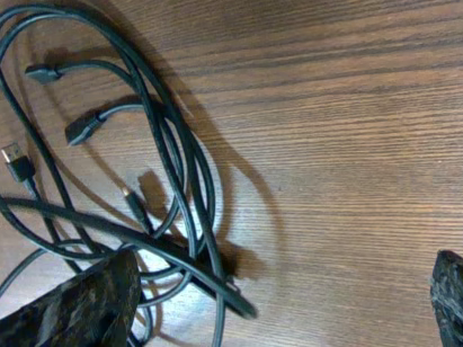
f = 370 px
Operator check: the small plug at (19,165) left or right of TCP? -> left
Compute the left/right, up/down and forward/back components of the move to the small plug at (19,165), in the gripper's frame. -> left 22.8 cm / down 7.4 cm / forward 19.9 cm
